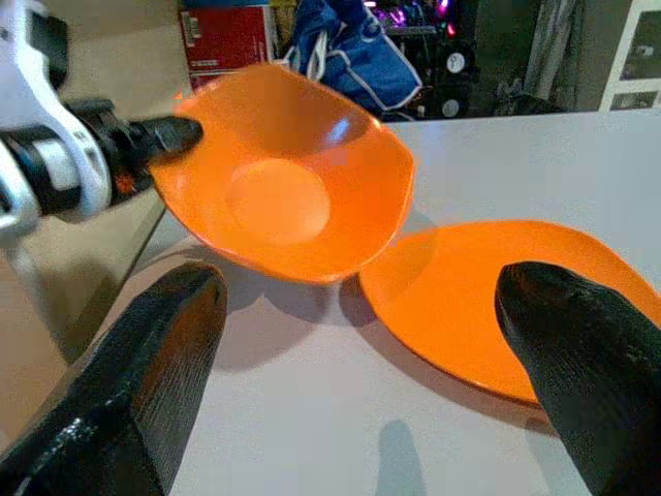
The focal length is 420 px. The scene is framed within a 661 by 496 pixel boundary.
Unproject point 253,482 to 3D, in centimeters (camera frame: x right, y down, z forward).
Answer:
(-3.8, 11.9, 21.0)

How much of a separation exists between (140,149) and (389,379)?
0.213 metres

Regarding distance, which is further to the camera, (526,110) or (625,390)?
(526,110)

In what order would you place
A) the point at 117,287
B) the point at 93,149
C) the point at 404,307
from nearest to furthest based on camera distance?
the point at 93,149 → the point at 404,307 → the point at 117,287

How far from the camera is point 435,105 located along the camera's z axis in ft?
3.582

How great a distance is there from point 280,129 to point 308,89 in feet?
0.138

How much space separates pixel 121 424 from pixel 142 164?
24.3 cm

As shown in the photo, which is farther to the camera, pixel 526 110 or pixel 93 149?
pixel 526 110

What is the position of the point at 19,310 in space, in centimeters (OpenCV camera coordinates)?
(-22.2, 4.7, 29.9)

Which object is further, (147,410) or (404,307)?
(404,307)

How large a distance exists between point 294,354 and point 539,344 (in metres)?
0.219

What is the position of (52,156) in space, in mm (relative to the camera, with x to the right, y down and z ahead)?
(-144, -45, 216)

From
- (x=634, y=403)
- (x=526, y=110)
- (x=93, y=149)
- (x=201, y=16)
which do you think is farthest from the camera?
(x=526, y=110)

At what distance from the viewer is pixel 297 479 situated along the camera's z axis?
0.210 metres

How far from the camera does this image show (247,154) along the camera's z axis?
360mm

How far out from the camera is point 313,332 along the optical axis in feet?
0.996

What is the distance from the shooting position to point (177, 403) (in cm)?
7.2

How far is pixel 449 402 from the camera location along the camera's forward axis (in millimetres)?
247

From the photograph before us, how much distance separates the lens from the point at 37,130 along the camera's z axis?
0.706 feet

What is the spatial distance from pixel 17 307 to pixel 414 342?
11.01 inches

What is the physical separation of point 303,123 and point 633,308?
330 mm

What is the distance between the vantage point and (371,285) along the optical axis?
1.091 ft

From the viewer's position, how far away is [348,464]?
0.216 meters
